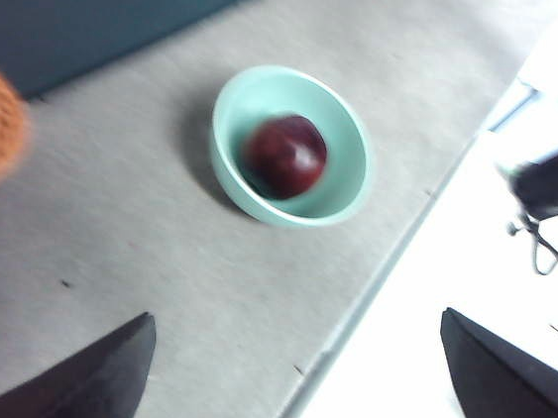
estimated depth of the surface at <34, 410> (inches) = 3.1
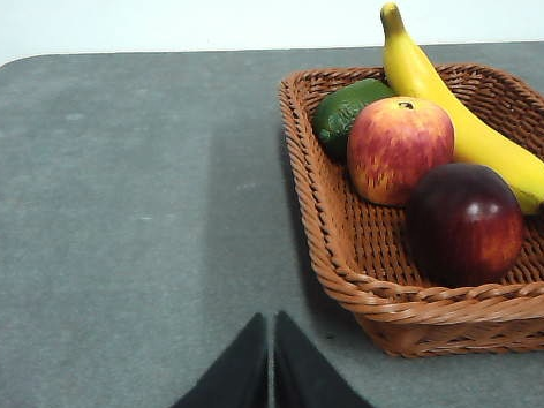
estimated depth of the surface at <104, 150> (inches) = 17.8
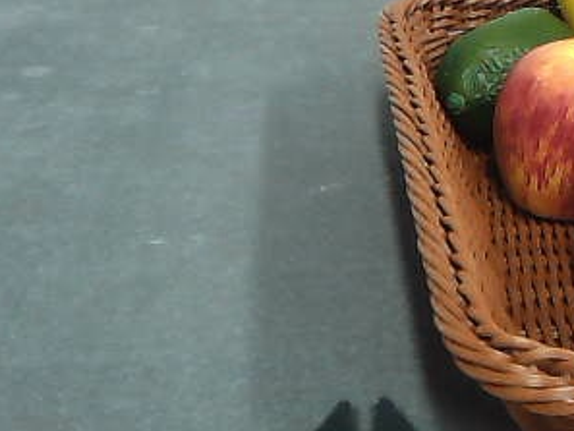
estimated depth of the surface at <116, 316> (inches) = 13.1
